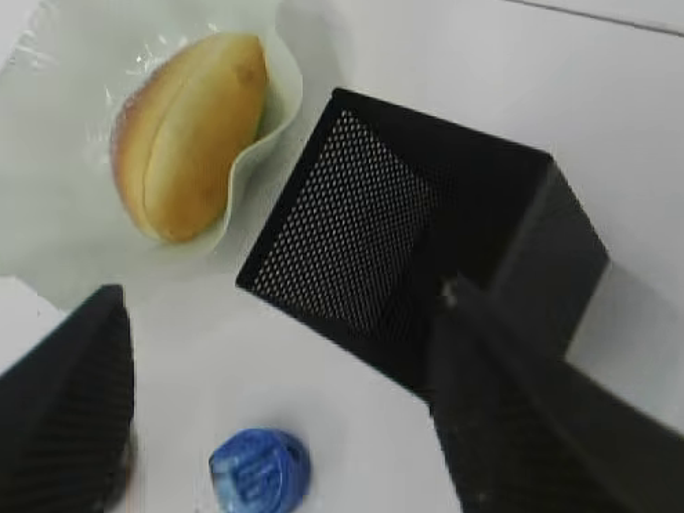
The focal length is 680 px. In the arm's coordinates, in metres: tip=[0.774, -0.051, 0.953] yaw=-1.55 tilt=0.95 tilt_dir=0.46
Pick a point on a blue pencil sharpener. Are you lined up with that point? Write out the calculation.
Blue pencil sharpener: pixel (260, 470)
Spot straight below the gripper: (500, 376)
Error right in the image ≈ -0.097 m
Error up in the image ≈ -0.033 m
Image right, in the arm's axes = (cos(yaw), sin(yaw)) = (cos(-1.55), sin(-1.55)) = (0.021, -1.000)
Image up, in the arm's axes = (-sin(yaw), cos(yaw)) = (1.000, 0.021)
Move = error right × image right + error up × image up = -0.097 × (0.021, -1.000) + (-0.033) × (1.000, 0.021) = (-0.035, 0.096) m
Goal = tip + move = (0.774, -0.051) + (-0.035, 0.096) = (0.739, 0.045) m
Distance to move = √((-0.035)² + 0.096²) = 0.102 m
Lined up (within 0.02 m)? 0.102 ≥ 0.02, so no
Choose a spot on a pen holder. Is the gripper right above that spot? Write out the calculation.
Pen holder: pixel (391, 228)
Spot straight below the gripper: (500, 376)
Error right in the image ≈ -0.026 m
Error up in the image ≈ 0.054 m
Image right, in the arm's axes = (cos(yaw), sin(yaw)) = (cos(-1.55), sin(-1.55)) = (0.021, -1.000)
Image up, in the arm's axes = (-sin(yaw), cos(yaw)) = (1.000, 0.021)
Move = error right × image right + error up × image up = -0.026 × (0.021, -1.000) + 0.054 × (1.000, 0.021) = (0.053, 0.027) m
Goal = tip + move = (0.774, -0.051) + (0.053, 0.027) = (0.827, -0.024) m
Distance to move = √(0.053² + 0.027²) = 0.059 m
Lined up (within 0.02 m)? 0.059 ≥ 0.02, so no
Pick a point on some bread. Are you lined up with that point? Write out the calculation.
Bread: pixel (185, 137)
Spot straight below the gripper: (500, 376)
Error right in the image ≈ -0.111 m
Error up in the image ≈ 0.103 m
Image right, in the arm's axes = (cos(yaw), sin(yaw)) = (cos(-1.55), sin(-1.55)) = (0.021, -1.000)
Image up, in the arm's axes = (-sin(yaw), cos(yaw)) = (1.000, 0.021)
Move = error right × image right + error up × image up = -0.111 × (0.021, -1.000) + 0.103 × (1.000, 0.021) = (0.101, 0.113) m
Goal = tip + move = (0.774, -0.051) + (0.101, 0.113) = (0.875, 0.062) m
Distance to move = √(0.101² + 0.113²) = 0.152 m
Lined up (within 0.02 m)? 0.152 ≥ 0.02, so no
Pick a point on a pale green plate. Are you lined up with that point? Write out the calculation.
Pale green plate: pixel (47, 172)
Spot straight below the gripper: (500, 376)
Error right in the image ≈ -0.246 m
Error up in the image ≈ 0.129 m
Image right, in the arm's axes = (cos(yaw), sin(yaw)) = (cos(-1.55), sin(-1.55)) = (0.021, -1.000)
Image up, in the arm's axes = (-sin(yaw), cos(yaw)) = (1.000, 0.021)
Move = error right × image right + error up × image up = -0.246 × (0.021, -1.000) + 0.129 × (1.000, 0.021) = (0.124, 0.249) m
Goal = tip + move = (0.774, -0.051) + (0.124, 0.249) = (0.898, 0.198) m
Distance to move = √(0.124² + 0.249²) = 0.278 m
Lined up (within 0.02 m)? 0.278 ≥ 0.02, so no
